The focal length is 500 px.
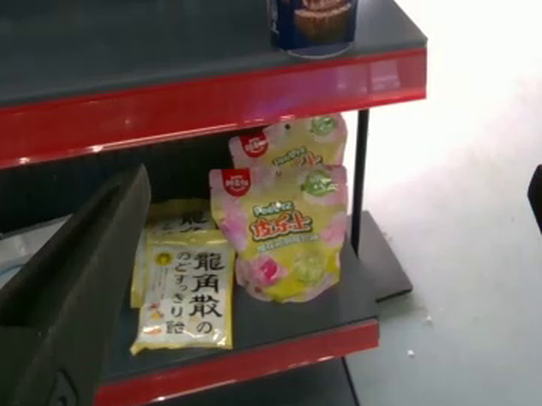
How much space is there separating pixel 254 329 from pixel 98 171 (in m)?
0.358

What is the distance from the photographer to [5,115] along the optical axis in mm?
338

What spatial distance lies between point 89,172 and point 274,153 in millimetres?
347

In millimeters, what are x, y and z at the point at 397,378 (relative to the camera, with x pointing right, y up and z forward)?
(314, -433, 1208)

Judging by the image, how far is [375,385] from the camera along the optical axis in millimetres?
1198

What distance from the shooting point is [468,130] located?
1.835 meters

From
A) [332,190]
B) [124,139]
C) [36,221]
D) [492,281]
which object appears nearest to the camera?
[124,139]

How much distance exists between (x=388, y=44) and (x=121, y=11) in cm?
23.5

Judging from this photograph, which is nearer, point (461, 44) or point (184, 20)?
point (184, 20)

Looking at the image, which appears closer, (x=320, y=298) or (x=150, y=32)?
(x=150, y=32)

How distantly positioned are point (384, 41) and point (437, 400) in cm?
104.5

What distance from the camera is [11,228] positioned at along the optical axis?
83.6cm

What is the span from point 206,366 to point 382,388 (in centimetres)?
67.3

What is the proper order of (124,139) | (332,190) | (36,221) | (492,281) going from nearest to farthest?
(124,139), (332,190), (36,221), (492,281)

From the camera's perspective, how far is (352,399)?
102.6 centimetres

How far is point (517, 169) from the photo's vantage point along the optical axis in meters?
1.692

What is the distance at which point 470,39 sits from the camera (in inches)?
88.62

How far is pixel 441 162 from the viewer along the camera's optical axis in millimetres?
1728

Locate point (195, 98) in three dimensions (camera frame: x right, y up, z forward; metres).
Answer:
(-0.053, 0.074, 0.354)

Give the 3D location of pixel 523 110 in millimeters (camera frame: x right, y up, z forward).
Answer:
(1005, 367, 1908)

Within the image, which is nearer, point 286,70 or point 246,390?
point 286,70

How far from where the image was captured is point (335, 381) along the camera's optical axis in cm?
105.5

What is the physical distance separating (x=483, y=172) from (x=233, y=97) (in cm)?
153.4
